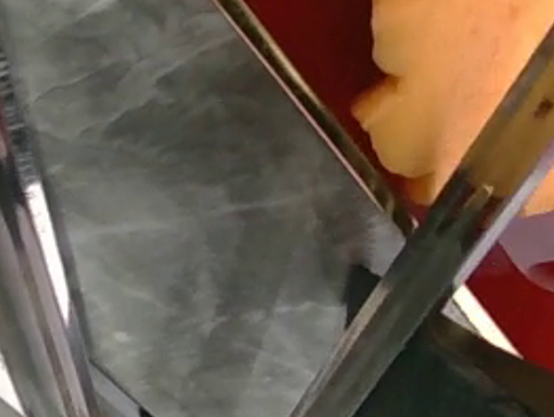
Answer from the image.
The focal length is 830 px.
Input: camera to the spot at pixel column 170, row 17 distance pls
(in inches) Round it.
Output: approx. 5in
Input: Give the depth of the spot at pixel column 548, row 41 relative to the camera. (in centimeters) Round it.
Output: approx. 9cm
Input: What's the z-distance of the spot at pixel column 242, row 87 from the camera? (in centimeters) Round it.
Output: approx. 13cm
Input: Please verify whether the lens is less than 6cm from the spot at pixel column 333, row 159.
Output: no
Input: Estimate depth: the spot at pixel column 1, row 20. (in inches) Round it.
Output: approx. 5in
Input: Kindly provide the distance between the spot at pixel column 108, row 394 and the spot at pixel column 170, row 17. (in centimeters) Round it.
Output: approx. 8cm
